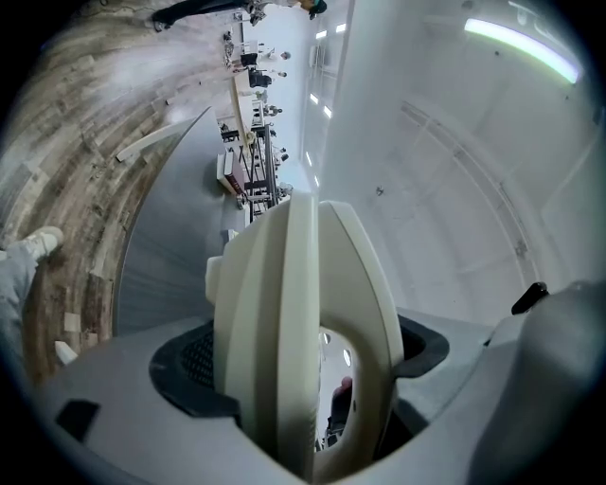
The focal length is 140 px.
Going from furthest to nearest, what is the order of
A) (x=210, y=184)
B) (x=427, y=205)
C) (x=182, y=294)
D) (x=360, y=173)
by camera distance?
(x=360, y=173) → (x=427, y=205) → (x=210, y=184) → (x=182, y=294)

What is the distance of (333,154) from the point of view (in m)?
2.842

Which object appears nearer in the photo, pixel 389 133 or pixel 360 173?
pixel 389 133

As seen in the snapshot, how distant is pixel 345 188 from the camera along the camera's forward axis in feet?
12.651

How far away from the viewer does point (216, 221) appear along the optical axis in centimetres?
63.6

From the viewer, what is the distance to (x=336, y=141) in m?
2.553

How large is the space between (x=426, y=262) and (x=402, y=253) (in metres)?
0.666

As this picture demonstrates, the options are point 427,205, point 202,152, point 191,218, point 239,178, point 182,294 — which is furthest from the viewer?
point 427,205

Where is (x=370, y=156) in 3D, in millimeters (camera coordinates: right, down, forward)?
(1554, -1965, 2875)

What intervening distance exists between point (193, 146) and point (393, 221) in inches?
148.48

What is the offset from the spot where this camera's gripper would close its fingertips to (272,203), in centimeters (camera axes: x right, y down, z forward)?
(-31.9, -42.4, 124.7)

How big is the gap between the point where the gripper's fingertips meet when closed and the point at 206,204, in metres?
0.655

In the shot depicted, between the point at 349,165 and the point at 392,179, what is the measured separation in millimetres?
1061

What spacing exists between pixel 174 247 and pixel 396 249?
12.849ft

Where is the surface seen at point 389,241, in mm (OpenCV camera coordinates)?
(2214, 4, 3375)

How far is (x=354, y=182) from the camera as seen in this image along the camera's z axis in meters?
3.636

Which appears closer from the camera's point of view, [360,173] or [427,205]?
[427,205]

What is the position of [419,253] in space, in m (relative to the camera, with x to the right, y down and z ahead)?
(2.422, 0.261, 2.504)

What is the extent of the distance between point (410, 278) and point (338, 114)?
3.732m

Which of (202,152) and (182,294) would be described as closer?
(182,294)

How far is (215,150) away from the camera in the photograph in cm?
62.4

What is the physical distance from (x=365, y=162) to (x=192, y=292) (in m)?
3.813

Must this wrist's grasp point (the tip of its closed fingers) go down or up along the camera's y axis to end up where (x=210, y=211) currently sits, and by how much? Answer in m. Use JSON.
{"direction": "up", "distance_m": 0.188}

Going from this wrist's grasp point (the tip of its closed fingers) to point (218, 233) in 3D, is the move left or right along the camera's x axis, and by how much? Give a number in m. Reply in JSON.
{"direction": "left", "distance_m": 0.428}

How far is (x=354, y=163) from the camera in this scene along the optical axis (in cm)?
305.9

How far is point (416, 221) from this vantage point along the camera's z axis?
8.201ft

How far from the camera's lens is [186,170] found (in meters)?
0.390
